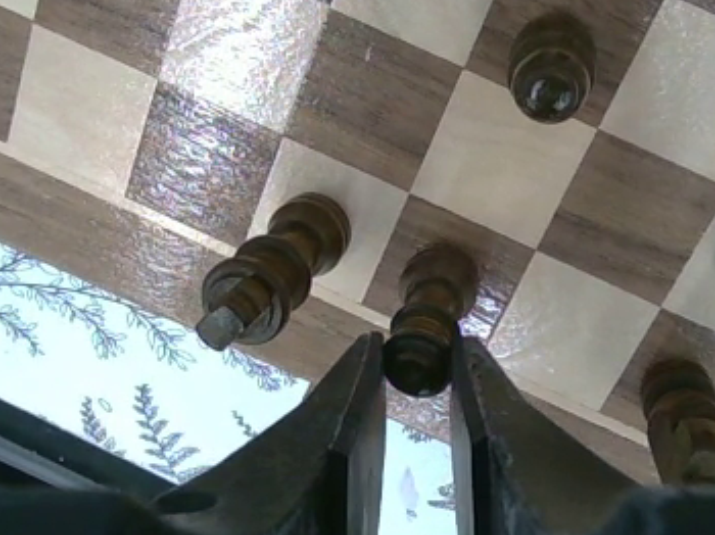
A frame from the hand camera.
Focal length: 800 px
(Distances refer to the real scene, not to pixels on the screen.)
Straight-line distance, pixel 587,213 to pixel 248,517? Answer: They're about 120 mm apart.
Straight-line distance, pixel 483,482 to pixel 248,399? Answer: They're about 159 mm apart.
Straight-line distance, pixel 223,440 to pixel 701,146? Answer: They're about 157 mm apart.
